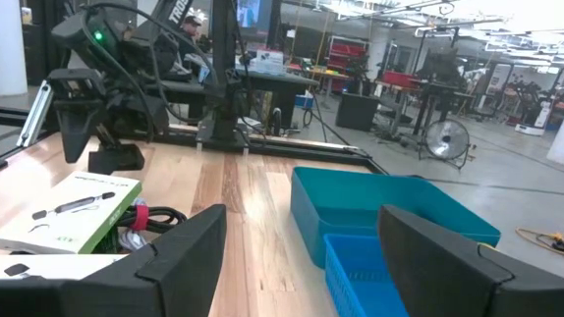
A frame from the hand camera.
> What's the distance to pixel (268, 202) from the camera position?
About 21 inches.
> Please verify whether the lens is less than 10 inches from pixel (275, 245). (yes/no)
No.
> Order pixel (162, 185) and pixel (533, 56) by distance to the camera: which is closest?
Pixel (162, 185).
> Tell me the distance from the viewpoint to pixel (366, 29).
About 147 inches.
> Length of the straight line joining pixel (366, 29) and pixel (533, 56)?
About 77 inches.
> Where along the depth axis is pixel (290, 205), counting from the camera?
About 21 inches.
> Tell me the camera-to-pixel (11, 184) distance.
About 17 inches.
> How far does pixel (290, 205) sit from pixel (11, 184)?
About 16 inches.
